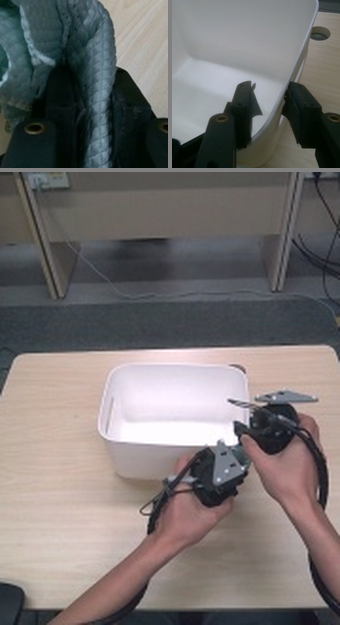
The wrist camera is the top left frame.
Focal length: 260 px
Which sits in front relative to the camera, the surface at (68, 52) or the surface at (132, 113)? The surface at (132, 113) is closer to the camera.
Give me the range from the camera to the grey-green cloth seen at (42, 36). Depth: 8.8 centimeters.
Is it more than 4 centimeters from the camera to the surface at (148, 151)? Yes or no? yes
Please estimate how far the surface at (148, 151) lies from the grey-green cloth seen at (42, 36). Roughly 4.8 centimeters in a straight line.
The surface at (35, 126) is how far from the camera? Approximately 7.2 centimeters.
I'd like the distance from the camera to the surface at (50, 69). Approximately 9.4 centimeters.
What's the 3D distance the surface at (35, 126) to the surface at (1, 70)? Estimated: 2.7 centimeters.
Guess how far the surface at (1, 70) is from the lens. It's 8.8 centimeters away.
